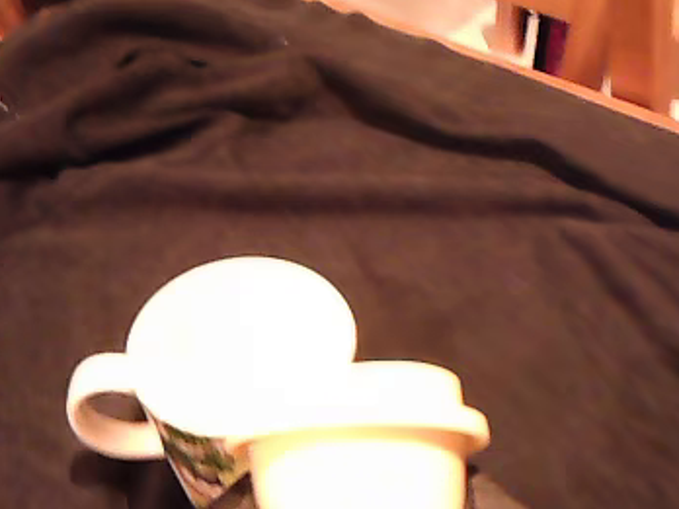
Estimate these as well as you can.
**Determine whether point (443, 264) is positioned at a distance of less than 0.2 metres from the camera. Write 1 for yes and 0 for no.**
0

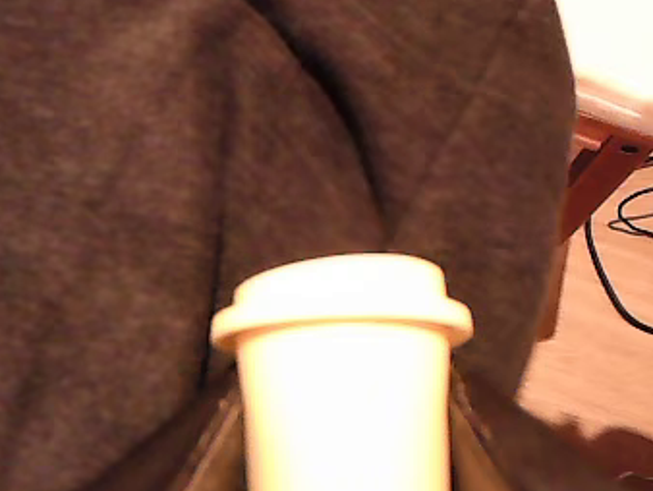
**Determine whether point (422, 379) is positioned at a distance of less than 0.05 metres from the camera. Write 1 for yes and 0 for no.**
0

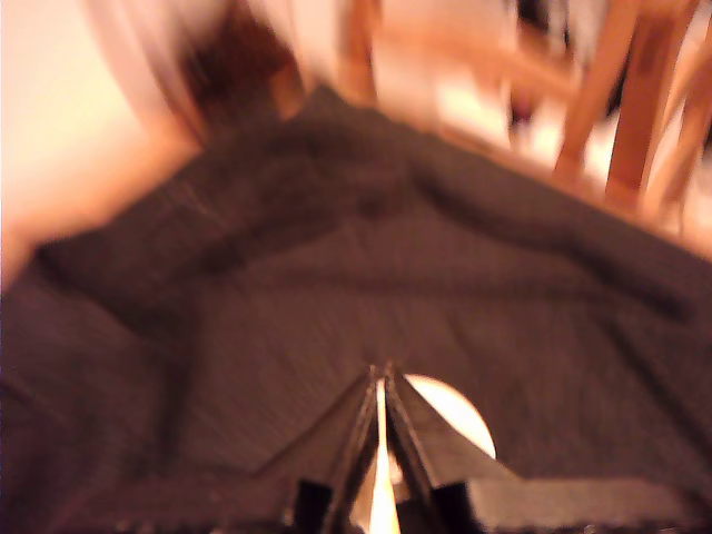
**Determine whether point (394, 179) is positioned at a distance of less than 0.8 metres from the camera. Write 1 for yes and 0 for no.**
1

